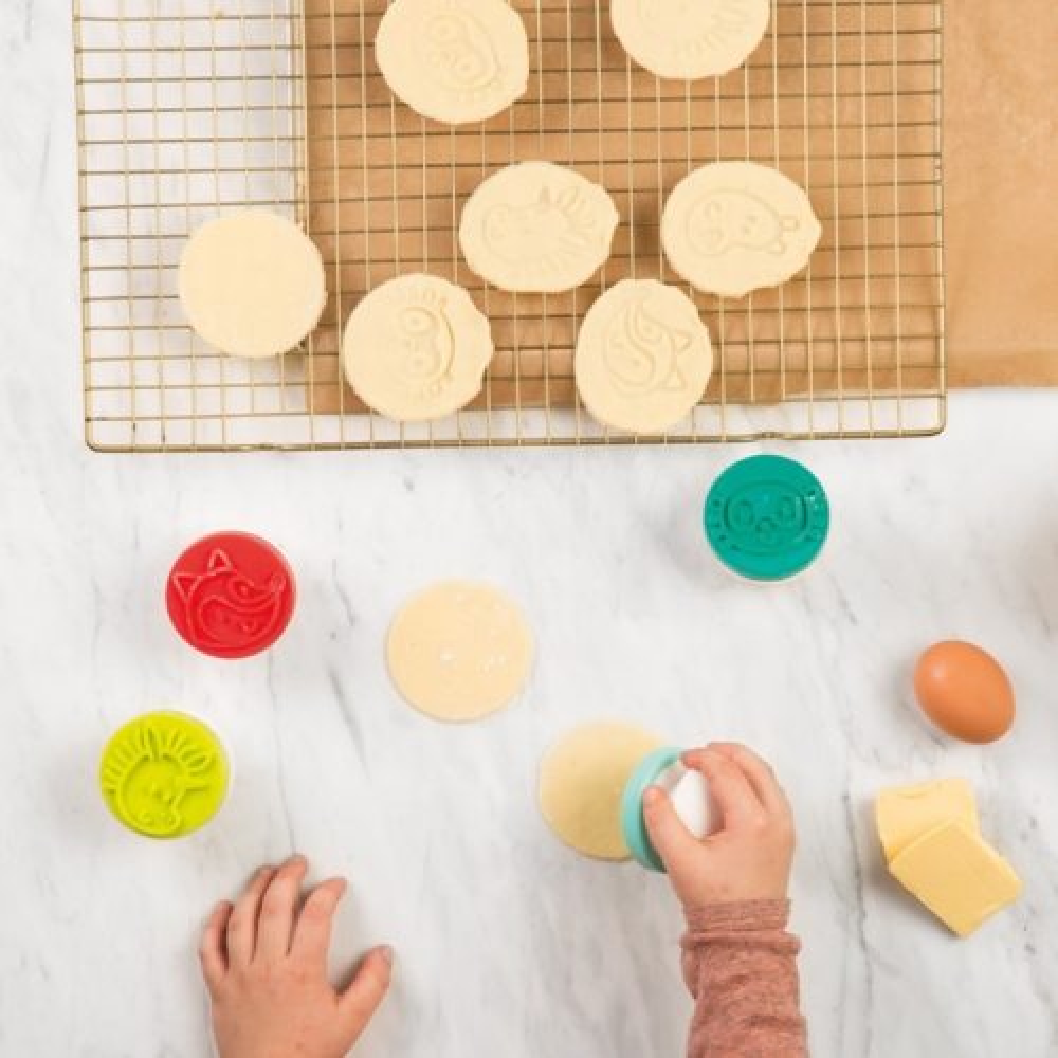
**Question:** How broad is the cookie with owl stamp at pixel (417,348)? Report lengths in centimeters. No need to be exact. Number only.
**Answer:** 7

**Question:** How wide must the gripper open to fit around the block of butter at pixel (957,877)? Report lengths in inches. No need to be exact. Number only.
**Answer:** 2

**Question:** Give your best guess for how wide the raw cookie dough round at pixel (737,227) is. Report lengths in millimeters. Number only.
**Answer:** 71

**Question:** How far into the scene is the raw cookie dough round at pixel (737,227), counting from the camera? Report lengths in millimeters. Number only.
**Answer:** 1028

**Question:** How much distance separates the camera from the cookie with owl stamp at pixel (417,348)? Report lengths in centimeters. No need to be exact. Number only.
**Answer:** 103

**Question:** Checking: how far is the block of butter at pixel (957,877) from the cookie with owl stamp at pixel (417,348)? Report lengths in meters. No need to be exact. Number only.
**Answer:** 0.35

